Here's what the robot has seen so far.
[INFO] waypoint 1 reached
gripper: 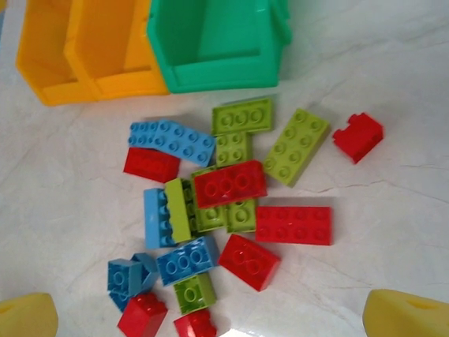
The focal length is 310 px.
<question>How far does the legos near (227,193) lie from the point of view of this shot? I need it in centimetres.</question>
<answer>28.5 cm.</answer>
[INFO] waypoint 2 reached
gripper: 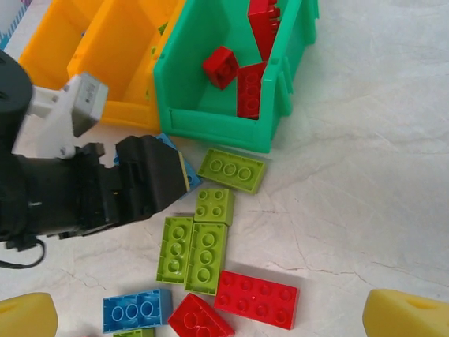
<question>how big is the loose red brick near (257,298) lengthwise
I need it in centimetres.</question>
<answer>6.5 cm.</answer>
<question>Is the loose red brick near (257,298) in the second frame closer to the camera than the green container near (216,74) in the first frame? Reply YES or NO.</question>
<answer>YES.</answer>
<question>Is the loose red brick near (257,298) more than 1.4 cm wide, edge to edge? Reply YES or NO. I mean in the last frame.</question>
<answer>YES.</answer>
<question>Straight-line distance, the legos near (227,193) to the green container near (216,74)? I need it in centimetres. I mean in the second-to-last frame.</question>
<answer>11.5 cm.</answer>
